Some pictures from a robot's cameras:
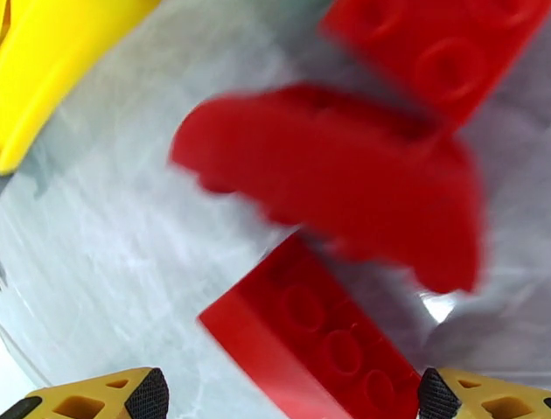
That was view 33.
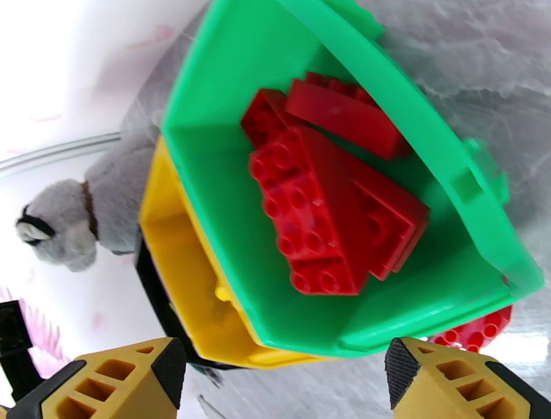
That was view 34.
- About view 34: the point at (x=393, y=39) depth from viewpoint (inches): 4.9
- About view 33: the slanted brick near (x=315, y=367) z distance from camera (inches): 3.1
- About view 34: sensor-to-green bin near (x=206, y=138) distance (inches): 6.8
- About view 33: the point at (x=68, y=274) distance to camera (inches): 7.7
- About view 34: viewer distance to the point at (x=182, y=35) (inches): 10.8
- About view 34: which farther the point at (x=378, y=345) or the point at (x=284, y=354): point at (x=284, y=354)
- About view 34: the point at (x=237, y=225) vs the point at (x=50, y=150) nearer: point at (x=237, y=225)
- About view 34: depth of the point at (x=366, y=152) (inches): 6.1
